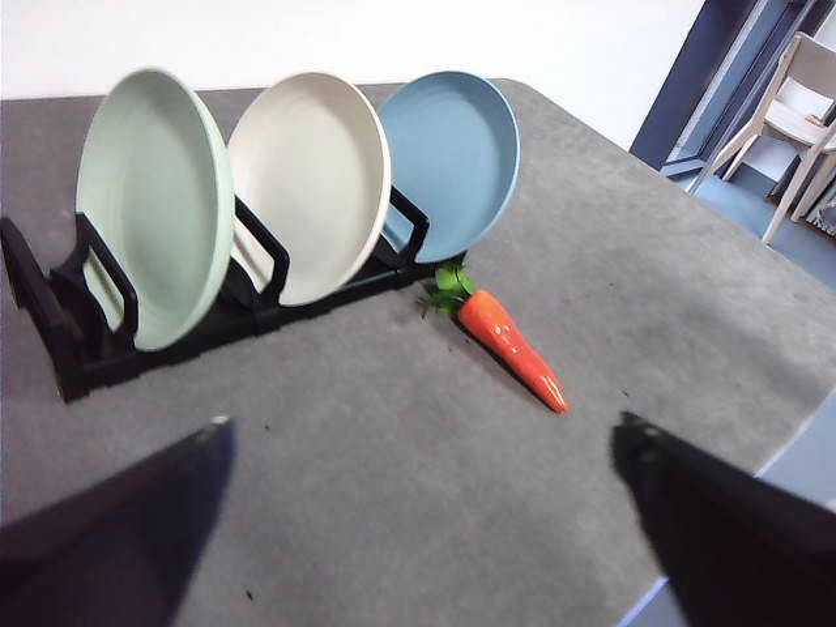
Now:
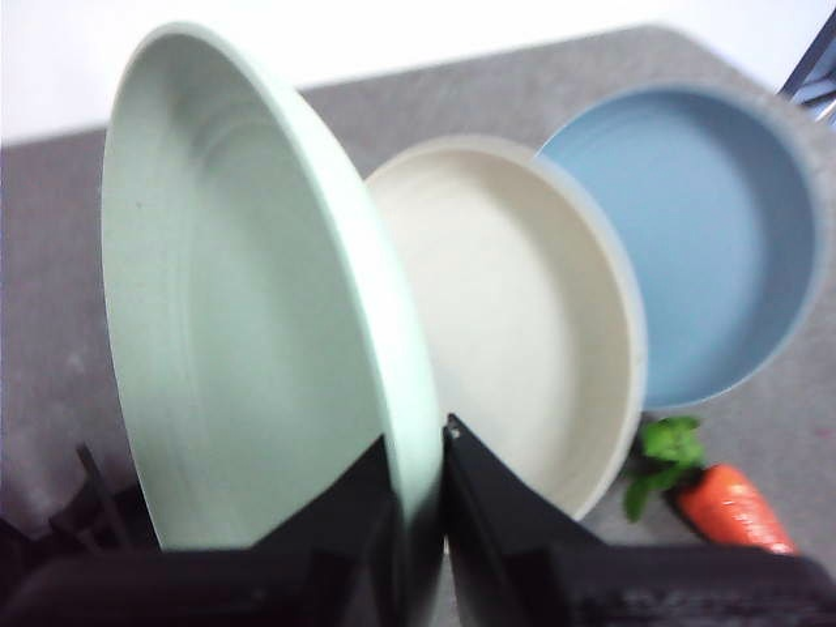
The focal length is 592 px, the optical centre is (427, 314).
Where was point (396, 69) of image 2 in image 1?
hidden
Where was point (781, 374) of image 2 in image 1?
[547, 272]
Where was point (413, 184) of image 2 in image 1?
[289, 100]
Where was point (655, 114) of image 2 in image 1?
[446, 88]
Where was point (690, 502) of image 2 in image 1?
[461, 311]
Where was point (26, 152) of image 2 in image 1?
[29, 102]
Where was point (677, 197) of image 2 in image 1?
[459, 137]
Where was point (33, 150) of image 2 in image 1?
[34, 102]
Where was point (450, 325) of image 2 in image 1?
[309, 185]
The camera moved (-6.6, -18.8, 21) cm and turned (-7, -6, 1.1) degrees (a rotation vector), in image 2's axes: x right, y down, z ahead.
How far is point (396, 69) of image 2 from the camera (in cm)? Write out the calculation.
Same point in image 1: hidden, so can't triangulate
Estimated depth: about 66.4 cm
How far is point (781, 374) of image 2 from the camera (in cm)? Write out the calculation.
Same point in image 1: (547, 272)
Lens distortion: small
With the camera's turn undone = (547, 272) rotated by (7, 6, -1.1) degrees = (614, 193)
Shift in y = 193 - 374 = -181 px
Pixels from centre = 193 - 314 = -121 px
Depth = (focal length * move down - pixels from centre * move ahead) / shift = (592 * (-18.8) - (-121) * 21) / (-181) = (-11129.6 - (-2541)) / (-181) = -8588.6 / (-181) = 47.5 cm
